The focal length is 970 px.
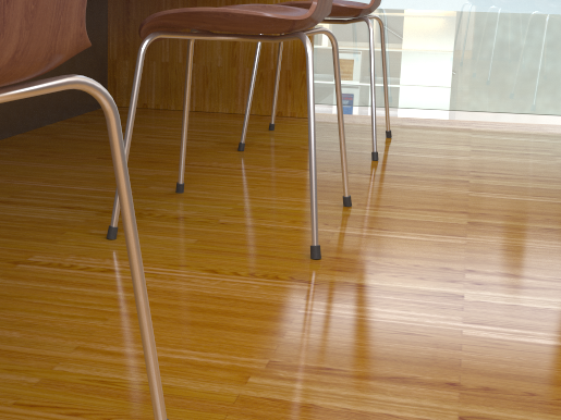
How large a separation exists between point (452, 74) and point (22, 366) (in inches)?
97.2

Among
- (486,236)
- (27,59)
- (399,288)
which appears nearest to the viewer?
(27,59)

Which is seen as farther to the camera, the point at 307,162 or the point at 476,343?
the point at 307,162

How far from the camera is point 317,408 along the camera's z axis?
1.04m

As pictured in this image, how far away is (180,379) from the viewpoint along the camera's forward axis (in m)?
1.10

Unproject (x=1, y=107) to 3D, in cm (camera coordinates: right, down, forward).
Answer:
(-77, -28, 262)

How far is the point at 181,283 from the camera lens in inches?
57.0

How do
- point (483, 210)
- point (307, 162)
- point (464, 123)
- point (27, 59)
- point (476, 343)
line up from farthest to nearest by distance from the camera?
point (464, 123), point (307, 162), point (483, 210), point (476, 343), point (27, 59)

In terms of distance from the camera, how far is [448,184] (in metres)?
2.27

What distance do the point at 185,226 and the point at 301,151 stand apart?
0.90 m

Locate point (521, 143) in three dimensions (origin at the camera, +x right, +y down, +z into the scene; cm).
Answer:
(72, -20, 292)

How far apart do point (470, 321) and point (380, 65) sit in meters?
2.11

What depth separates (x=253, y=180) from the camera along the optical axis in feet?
7.31

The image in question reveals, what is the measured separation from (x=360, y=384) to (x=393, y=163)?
1.44 meters

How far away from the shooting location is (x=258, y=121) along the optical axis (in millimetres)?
3177

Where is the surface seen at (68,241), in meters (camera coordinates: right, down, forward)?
(-0.37, 0.05, 1.65)

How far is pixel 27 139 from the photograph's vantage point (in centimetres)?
266

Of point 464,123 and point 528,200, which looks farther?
point 464,123

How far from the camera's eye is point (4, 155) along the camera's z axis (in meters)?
2.42

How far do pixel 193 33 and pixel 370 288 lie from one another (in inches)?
23.0

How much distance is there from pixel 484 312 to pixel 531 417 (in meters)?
0.34

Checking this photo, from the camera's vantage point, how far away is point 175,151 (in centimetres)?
256
